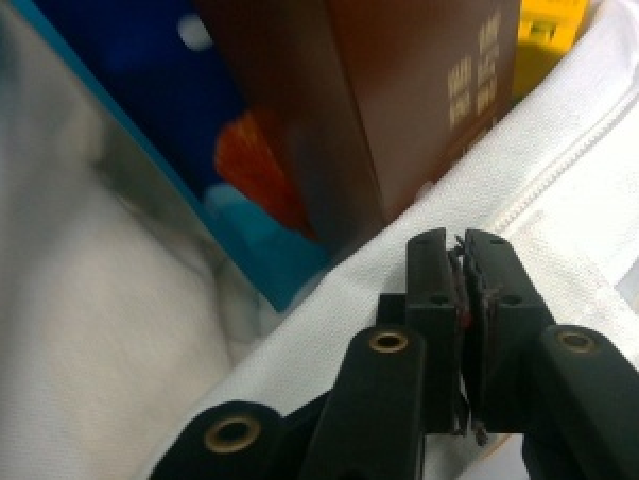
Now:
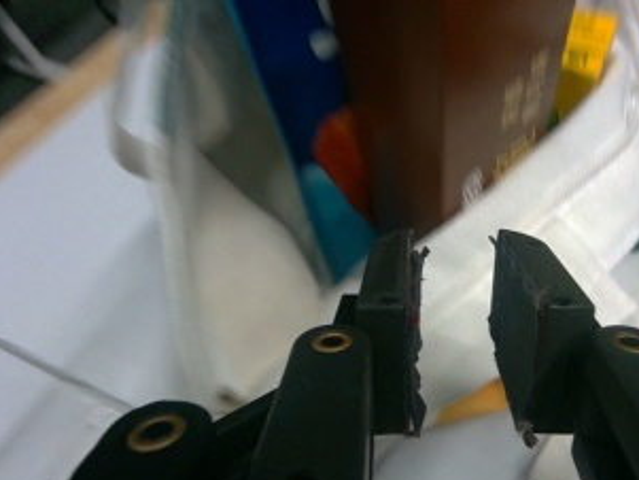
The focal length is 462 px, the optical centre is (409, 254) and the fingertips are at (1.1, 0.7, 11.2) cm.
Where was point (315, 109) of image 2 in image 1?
[201, 115]
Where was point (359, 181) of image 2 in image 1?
[284, 195]
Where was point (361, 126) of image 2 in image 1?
[267, 130]
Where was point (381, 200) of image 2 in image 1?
[314, 212]
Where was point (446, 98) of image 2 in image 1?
[361, 96]
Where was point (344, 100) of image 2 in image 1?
[243, 105]
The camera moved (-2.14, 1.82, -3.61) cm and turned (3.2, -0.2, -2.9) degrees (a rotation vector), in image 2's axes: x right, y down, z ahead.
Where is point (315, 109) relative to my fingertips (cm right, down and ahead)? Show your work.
In image 1: (201, 115)
Lens distortion: small
Corrected for the turn = (201, 115) rotated by (-3.2, 0.2, 2.9) degrees = (213, 133)
Parallax in x = 213 - 315 = -102 px
Pixels from centre = 213 - 409 = -196 px
Depth = (focal length * move right - pixels from centre * move ahead) / parallax = (462 * (-2.14) - (-196) * (-3.61)) / (-102) = (-988.68 - 707.56) / (-102) = -1696.24 / (-102) = 16.6 cm
Right of the camera = (x - centre x) * depth / focal length = (315 - 409) * 16.6 / 462 = -3.4 cm
Down from the camera = (y - centre y) * depth / focal length = (109 - 254) * 16.6 / 462 = -5.2 cm
From the fingertips = (right, down, depth) - fingertips = (-3.4, -5.2, 16.6) - (1.1, 0.7, 11.2) = (-4.5, -5.9, 5.4) cm
Between the fingers? no
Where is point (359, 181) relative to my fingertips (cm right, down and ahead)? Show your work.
In image 1: (284, 195)
Lens distortion: small
Corrected for the turn = (284, 195) rotated by (-3.2, 0.2, 2.9) degrees = (289, 215)
Parallax in x = 289 - 359 = -70 px
Pixels from centre = 289 - 409 = -120 px
Depth = (focal length * move right - pixels from centre * move ahead) / parallax = (462 * (-2.14) - (-120) * (-3.61)) / (-70) = (-988.68 - 433.2) / (-70) = -1421.88 / (-70) = 20.3 cm
Right of the camera = (x - centre x) * depth / focal length = (359 - 409) * 20.3 / 462 = -2.2 cm
Down from the camera = (y - centre y) * depth / focal length = (181 - 254) * 20.3 / 462 = -3.2 cm
From the fingertips = (right, down, depth) - fingertips = (-2.2, -3.2, 20.3) - (1.1, 0.7, 11.2) = (-3.3, -3.9, 9.1) cm
Between the fingers? no
